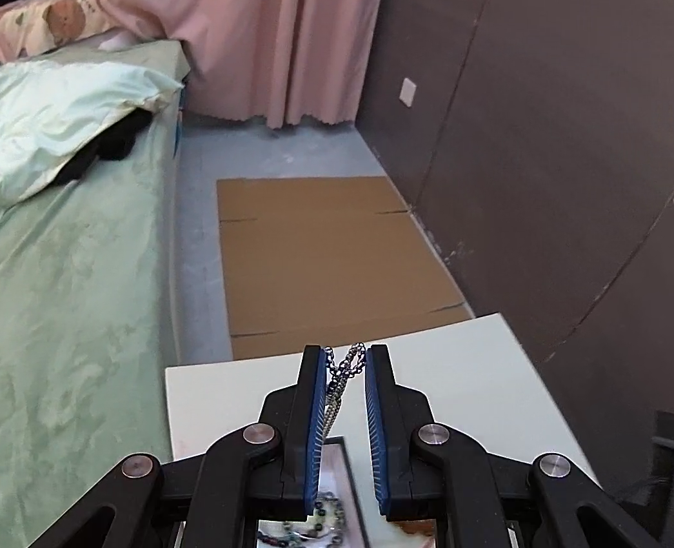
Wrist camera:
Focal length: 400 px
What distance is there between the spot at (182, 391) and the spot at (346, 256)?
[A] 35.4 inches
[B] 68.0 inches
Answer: A
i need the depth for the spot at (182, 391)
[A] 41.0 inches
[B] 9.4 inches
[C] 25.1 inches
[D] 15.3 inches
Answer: D
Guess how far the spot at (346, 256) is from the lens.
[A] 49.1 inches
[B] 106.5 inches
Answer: A
